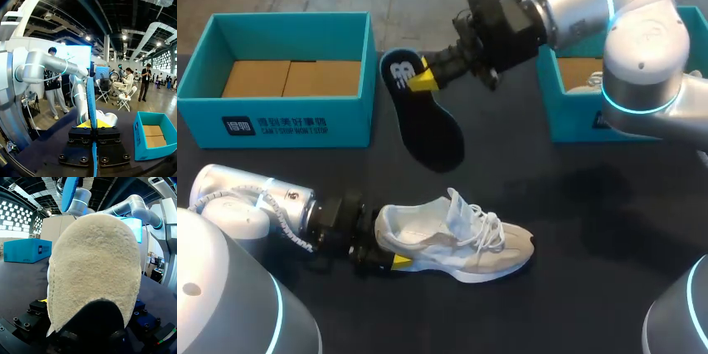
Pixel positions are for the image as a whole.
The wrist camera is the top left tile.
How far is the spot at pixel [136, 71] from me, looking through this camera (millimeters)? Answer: about 5736 mm
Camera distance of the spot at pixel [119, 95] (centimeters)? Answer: about 222.6 cm
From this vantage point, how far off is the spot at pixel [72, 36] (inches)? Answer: about 178.9 in
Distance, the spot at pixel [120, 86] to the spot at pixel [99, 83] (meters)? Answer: about 0.778 m
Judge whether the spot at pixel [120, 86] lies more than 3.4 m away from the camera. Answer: no
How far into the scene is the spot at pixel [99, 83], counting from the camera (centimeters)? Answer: about 284.9 cm
